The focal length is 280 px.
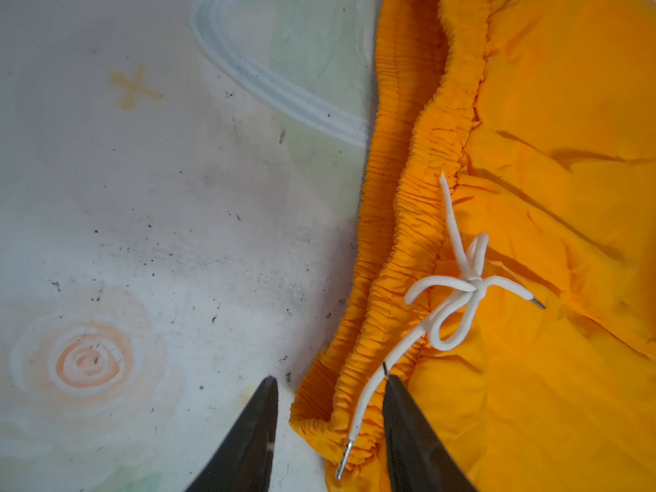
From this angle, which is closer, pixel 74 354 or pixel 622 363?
pixel 74 354

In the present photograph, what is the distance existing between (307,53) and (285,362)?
17.9 cm

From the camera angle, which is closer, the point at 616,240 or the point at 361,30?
the point at 361,30

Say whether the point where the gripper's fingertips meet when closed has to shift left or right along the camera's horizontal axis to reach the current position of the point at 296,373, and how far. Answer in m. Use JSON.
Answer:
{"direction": "left", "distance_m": 0.020}

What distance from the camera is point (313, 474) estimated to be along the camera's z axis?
176mm

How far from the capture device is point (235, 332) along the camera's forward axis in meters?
0.161

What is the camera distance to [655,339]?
0.701 ft

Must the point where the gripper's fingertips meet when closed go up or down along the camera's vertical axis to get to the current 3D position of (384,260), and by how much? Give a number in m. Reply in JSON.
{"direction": "up", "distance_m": 0.040}

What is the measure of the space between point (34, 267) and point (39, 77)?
86 mm

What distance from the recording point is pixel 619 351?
0.689 ft

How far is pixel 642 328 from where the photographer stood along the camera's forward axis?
21.2 centimetres

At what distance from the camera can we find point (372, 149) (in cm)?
17.8

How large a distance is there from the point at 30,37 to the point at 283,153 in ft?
0.422

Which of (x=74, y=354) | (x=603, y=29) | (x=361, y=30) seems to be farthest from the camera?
(x=603, y=29)

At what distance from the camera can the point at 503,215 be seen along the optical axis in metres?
0.189

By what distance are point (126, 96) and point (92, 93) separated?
0.015 metres

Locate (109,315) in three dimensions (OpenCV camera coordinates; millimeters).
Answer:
(-112, 33, 144)

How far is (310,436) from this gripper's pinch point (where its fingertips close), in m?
0.068

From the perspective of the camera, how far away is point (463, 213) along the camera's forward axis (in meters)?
0.179

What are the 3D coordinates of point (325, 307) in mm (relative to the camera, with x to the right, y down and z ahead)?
(-1, 36, 176)

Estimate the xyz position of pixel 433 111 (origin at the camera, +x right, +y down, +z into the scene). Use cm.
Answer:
(6.1, -7.3, 15.6)

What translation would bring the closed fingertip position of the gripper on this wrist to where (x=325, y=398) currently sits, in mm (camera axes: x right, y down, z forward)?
(-2, 32, 63)

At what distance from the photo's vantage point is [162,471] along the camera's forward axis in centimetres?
15.2

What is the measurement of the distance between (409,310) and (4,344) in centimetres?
19.5

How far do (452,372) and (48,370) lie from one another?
0.208 meters

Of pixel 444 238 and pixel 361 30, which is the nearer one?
pixel 444 238

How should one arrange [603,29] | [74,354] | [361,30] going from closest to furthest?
1. [74,354]
2. [361,30]
3. [603,29]
